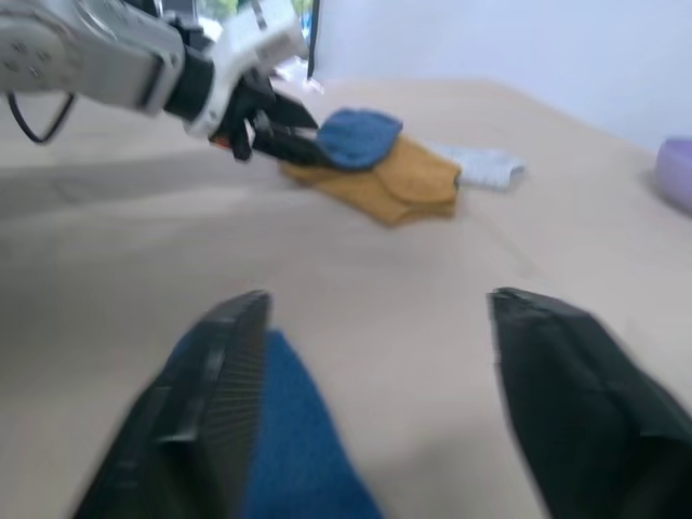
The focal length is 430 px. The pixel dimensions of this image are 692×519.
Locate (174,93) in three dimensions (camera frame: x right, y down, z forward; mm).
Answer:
(-115, -115, 294)

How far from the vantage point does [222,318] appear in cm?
8.0

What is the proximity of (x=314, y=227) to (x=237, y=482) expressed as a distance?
0.883 ft

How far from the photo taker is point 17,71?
0.779 ft

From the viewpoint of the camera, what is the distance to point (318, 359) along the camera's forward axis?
0.231m

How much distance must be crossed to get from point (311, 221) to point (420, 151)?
155 millimetres

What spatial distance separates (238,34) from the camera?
0.297m

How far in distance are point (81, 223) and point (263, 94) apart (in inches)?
6.36

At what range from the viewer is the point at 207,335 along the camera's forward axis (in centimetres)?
7.4

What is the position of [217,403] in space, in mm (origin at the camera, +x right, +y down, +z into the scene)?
(-19, 22, 65)

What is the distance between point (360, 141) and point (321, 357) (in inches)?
10.09

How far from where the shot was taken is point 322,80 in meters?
0.652

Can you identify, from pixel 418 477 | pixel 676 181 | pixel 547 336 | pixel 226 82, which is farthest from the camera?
pixel 676 181

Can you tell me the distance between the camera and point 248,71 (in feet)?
1.007

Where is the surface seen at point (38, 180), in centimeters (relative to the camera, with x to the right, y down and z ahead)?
(-24.1, -6.3, 33.6)

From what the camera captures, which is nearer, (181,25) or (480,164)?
(181,25)

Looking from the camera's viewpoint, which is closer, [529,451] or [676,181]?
[529,451]

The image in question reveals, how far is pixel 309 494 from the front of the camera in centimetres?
17.3

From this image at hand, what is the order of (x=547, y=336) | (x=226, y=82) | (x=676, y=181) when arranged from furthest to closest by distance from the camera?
(x=676, y=181) > (x=226, y=82) > (x=547, y=336)

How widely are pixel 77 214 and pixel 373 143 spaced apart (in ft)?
0.862

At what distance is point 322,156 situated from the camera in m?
0.380

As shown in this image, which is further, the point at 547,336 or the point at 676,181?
the point at 676,181

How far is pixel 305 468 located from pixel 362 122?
14.63 inches
